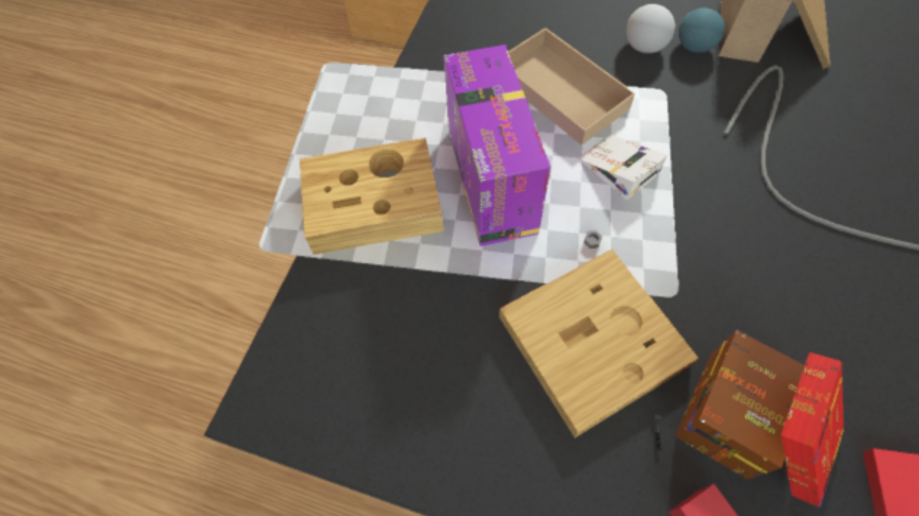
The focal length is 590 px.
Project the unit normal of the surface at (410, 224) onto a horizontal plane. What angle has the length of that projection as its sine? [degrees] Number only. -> 89
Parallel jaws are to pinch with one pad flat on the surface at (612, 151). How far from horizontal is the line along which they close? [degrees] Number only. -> 65
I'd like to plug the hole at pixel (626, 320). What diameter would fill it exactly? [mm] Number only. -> 29
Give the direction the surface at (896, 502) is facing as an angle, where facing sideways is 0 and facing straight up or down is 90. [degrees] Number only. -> 90
